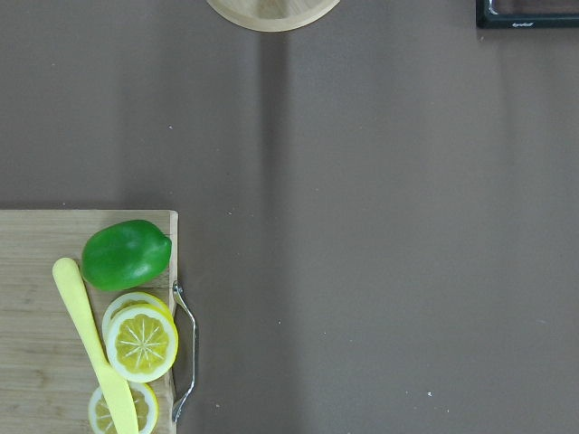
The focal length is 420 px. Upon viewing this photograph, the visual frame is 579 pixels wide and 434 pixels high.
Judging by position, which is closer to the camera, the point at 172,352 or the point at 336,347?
the point at 172,352

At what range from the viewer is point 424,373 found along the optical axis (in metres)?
0.342

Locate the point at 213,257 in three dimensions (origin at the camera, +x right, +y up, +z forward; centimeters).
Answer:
(-6.6, -3.6, 35.8)

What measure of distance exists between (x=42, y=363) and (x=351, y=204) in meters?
0.293

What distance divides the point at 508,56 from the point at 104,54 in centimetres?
34.6

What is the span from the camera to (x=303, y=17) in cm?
35.2

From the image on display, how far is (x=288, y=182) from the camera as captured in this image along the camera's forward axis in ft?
1.165

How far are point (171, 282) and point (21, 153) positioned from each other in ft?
0.601

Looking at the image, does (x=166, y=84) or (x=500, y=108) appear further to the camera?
(x=166, y=84)

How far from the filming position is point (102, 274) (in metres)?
0.305

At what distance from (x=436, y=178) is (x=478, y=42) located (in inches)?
4.67

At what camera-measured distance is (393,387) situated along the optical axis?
34.4cm

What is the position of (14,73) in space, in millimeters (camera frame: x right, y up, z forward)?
(-251, 129, 377)

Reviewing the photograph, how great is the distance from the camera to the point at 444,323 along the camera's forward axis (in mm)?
342

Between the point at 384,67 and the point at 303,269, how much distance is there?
183 millimetres

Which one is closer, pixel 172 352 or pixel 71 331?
pixel 172 352

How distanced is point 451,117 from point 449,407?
0.780 ft

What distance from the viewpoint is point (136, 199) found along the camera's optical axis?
36.5 centimetres

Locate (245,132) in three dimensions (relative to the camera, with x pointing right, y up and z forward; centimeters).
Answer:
(-3.9, 7.1, 35.9)

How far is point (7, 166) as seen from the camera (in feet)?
1.230

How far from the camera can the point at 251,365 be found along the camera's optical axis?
1.159 ft
